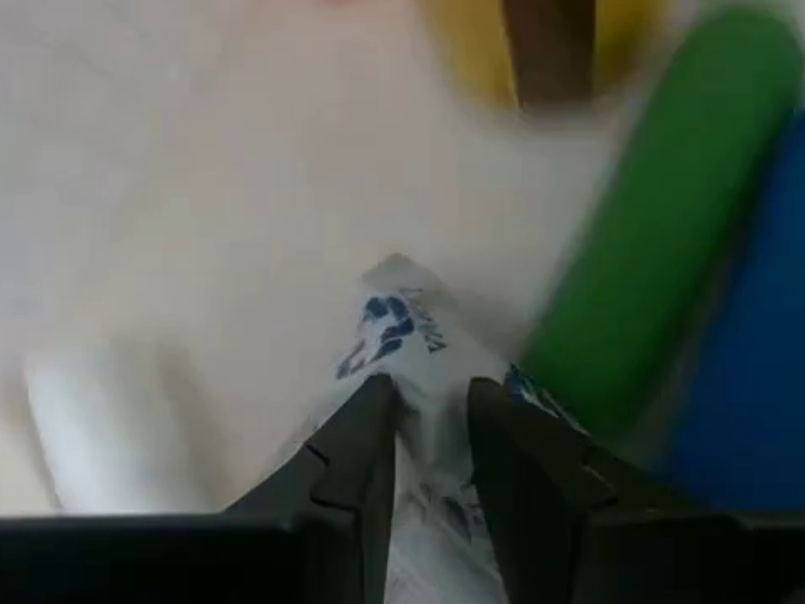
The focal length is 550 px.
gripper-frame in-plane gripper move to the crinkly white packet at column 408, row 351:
left: 0.3 inches, then up: 0.4 inches
